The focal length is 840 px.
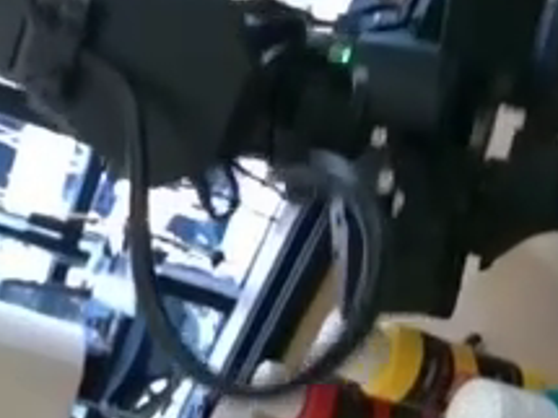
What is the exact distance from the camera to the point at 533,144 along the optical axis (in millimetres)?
309

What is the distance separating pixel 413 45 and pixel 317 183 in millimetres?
60

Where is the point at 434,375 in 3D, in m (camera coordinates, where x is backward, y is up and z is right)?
(-0.369, -0.072, 0.066)

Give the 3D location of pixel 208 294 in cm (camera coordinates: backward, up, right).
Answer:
(-238.9, -24.6, -20.5)

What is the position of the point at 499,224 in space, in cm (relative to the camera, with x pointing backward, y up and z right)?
(-34.8, -0.7, 8.4)

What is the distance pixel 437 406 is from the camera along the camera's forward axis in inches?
14.70

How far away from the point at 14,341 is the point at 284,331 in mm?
235

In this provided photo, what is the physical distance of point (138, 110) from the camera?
326mm

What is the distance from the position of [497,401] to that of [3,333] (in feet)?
1.378

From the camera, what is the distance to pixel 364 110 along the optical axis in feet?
1.062

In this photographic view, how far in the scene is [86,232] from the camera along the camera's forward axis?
11.510 feet

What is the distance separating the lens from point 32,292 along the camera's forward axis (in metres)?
3.384

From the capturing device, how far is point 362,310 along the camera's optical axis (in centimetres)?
30.5

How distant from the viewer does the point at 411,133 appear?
0.316 m

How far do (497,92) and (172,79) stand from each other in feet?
0.375

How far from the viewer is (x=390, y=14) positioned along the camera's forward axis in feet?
2.130
